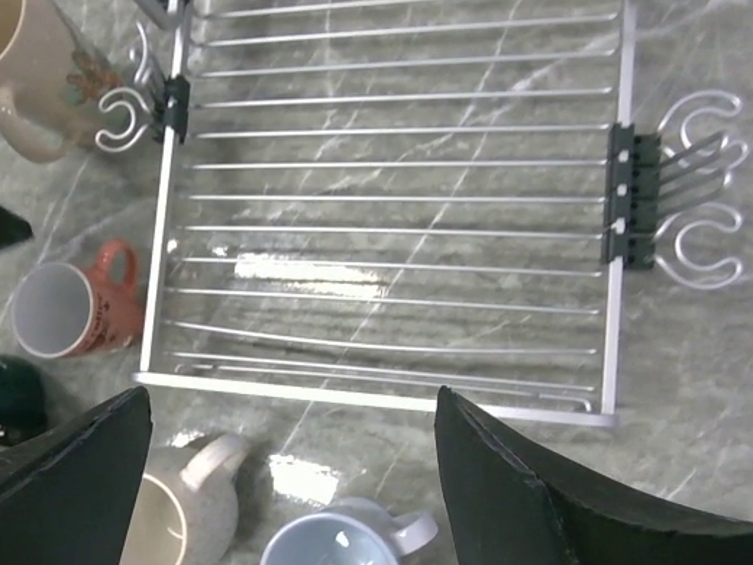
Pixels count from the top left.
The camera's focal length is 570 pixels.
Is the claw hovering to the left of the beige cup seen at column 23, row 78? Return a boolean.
False
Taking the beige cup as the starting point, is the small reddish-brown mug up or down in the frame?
down
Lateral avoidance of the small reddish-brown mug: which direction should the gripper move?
right
